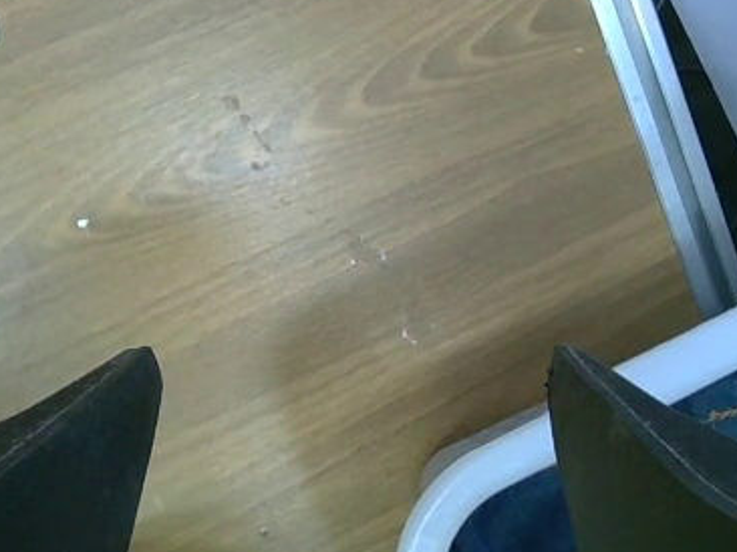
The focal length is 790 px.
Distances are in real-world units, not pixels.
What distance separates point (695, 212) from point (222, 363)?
0.249 m

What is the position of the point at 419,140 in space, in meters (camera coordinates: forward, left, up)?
(0.313, -0.020, 0.054)

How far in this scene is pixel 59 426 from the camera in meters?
0.106

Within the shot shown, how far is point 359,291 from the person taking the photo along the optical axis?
0.312m

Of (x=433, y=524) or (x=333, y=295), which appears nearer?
(x=433, y=524)

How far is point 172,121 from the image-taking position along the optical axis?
0.953 feet

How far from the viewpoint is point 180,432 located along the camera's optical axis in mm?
300

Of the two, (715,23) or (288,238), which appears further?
(715,23)

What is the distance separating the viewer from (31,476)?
0.097 meters

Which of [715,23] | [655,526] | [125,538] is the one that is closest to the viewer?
[655,526]

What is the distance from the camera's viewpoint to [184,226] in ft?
0.966

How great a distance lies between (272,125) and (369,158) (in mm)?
39

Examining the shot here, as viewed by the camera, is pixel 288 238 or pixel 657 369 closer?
pixel 657 369

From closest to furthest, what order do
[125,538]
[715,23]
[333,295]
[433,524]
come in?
1. [125,538]
2. [433,524]
3. [333,295]
4. [715,23]

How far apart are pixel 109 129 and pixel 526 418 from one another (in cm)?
19.1

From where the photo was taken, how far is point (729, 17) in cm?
36.0

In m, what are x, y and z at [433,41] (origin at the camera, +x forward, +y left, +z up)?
(0.312, -0.026, 0.093)

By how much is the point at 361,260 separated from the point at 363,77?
71mm

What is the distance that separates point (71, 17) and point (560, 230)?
0.206m

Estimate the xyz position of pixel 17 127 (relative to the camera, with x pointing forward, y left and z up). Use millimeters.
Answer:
(278, 124, 52)

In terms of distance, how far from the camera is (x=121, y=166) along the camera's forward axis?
28.8 cm

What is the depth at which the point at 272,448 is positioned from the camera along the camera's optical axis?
1.012 feet

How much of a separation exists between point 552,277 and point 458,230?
0.047 meters
